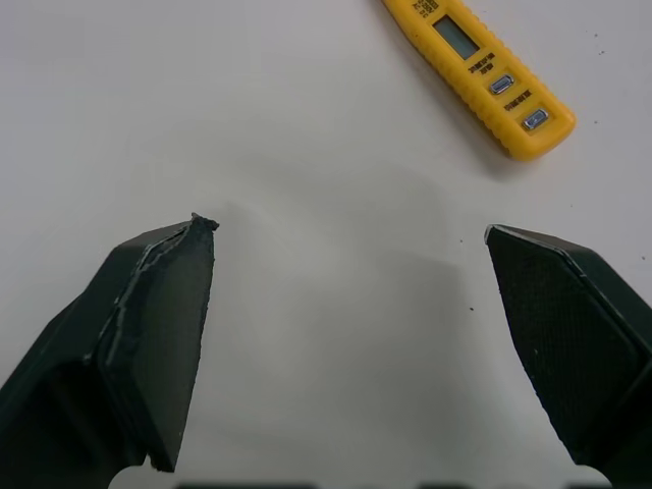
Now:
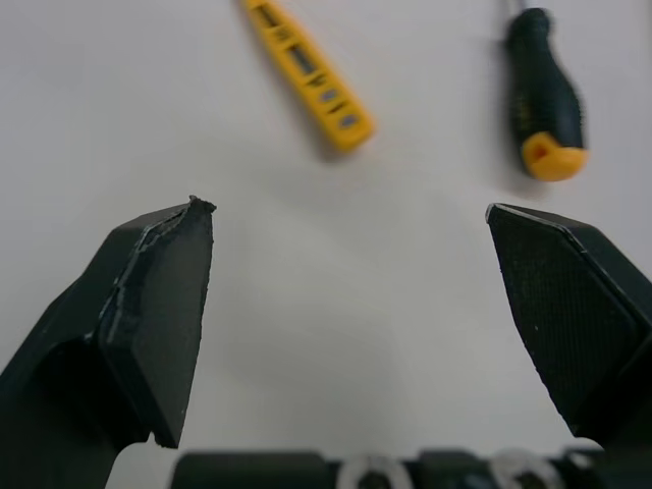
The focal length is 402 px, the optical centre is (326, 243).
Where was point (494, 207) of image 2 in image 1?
on the gripper
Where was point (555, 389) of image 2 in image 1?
on the gripper
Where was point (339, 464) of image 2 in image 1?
on the gripper
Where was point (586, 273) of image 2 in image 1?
on the gripper
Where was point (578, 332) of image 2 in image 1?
on the gripper
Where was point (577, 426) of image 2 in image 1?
on the gripper
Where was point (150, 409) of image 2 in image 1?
on the gripper
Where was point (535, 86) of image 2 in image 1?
out of view
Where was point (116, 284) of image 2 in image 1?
on the gripper
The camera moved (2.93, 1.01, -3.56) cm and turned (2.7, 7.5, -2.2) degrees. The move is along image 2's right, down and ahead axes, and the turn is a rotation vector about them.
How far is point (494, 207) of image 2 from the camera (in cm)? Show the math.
In image 1: it moves with the camera, so can't triangulate
Estimated depth ~ 9.8 cm
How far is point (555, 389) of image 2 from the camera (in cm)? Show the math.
In image 1: it moves with the camera, so can't triangulate
Estimated depth ~ 7.1 cm
